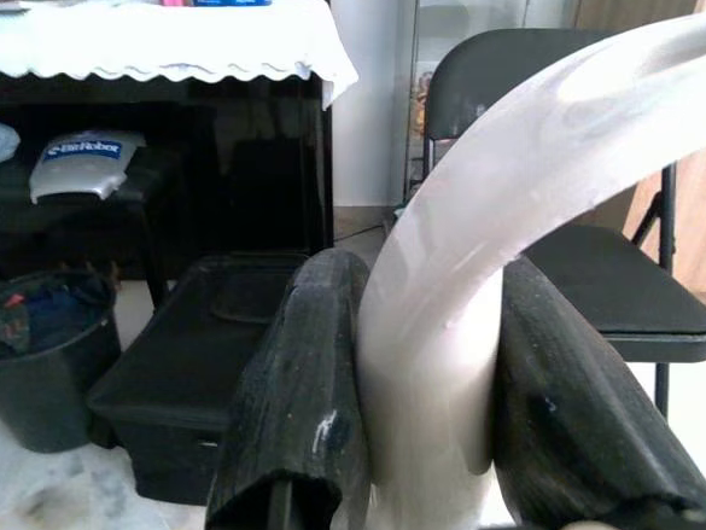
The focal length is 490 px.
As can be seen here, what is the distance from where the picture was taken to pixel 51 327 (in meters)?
0.871

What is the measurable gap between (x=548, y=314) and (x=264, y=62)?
2.893ft

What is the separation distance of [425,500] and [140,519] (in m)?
0.945

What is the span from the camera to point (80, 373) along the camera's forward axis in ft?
2.884

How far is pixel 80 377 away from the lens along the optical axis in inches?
34.74

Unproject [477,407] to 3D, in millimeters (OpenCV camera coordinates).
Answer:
(16, 19, 65)

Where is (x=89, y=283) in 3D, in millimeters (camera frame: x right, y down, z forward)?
(-518, 35, 960)

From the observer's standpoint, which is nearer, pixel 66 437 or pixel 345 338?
pixel 345 338

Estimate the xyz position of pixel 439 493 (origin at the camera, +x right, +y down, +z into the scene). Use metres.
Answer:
(0.013, 0.033, 0.071)

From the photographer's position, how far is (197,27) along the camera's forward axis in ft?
2.700

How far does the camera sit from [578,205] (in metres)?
0.067

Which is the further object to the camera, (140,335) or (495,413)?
(140,335)

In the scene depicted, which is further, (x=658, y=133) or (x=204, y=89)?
(x=204, y=89)

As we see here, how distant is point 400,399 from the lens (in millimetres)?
62

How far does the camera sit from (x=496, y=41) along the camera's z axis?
32.25 inches

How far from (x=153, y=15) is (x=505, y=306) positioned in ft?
3.083

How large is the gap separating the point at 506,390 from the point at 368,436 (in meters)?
0.020

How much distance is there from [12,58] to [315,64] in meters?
0.525

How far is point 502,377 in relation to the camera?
6.5 centimetres

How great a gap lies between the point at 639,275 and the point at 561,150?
856 mm

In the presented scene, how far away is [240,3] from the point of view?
2.880ft
